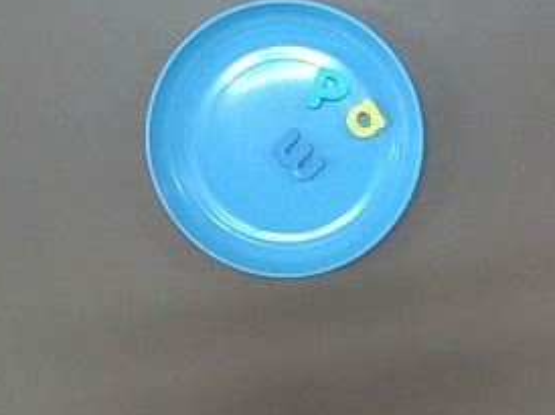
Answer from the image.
How far away does the surface at <357, 11> sit from the point where this was shot (meters)?
=> Roughly 0.570 metres
Tell me the distance between the camera and the blue plate located at <221, 156>. Answer in meters.
=> Roughly 0.583 metres
Distance, the surface at <493, 333> to the blue plate located at <221, 156> (meters)?
=> Roughly 0.248 metres
What is the true 3D distance from the surface at <491, 116> to the surface at <357, 11> (meters)?
=> Roughly 0.125 metres
